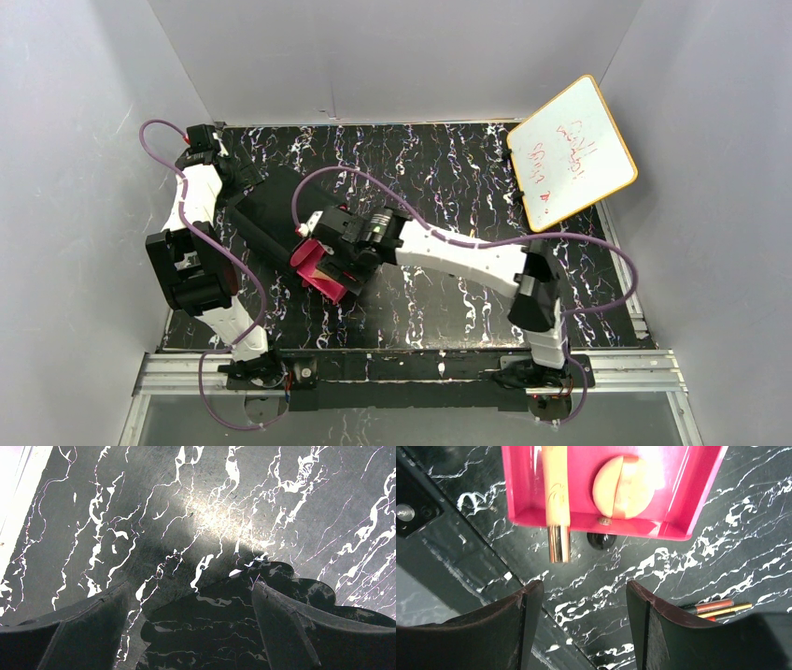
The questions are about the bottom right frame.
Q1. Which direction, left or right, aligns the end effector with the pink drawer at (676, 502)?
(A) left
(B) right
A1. B

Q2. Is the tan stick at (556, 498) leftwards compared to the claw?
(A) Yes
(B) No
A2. A

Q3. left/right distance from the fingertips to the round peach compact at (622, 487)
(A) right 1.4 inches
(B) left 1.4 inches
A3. A

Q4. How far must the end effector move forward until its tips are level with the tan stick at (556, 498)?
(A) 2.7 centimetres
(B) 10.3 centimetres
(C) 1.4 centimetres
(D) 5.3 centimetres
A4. D

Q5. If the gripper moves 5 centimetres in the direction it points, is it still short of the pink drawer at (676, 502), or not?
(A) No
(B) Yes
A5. B

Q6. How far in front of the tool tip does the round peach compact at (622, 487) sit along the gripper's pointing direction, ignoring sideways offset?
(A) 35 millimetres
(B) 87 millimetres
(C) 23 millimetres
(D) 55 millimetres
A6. B

